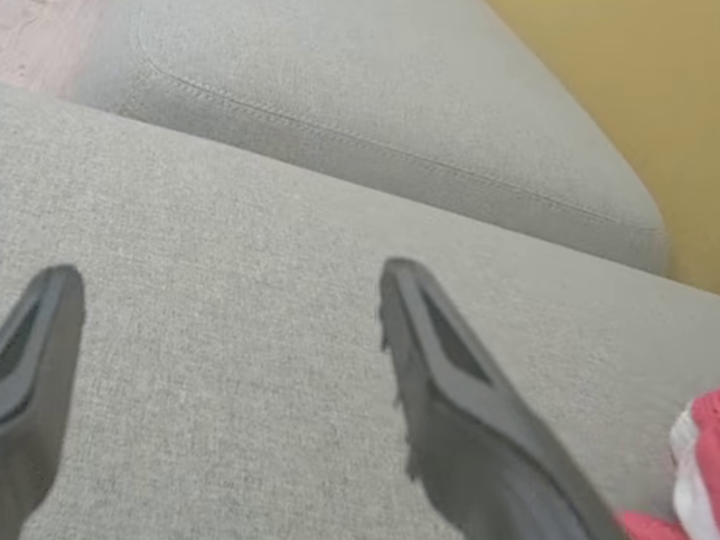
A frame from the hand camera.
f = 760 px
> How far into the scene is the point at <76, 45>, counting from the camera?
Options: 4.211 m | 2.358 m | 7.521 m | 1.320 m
1.320 m
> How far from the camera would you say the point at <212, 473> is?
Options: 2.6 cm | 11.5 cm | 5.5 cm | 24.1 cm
24.1 cm
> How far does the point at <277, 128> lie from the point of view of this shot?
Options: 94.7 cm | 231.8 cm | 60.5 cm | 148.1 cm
60.5 cm
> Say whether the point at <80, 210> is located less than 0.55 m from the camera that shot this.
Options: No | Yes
Yes
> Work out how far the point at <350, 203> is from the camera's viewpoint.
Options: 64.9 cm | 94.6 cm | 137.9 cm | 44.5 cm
44.5 cm
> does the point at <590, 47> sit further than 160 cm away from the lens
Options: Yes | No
No
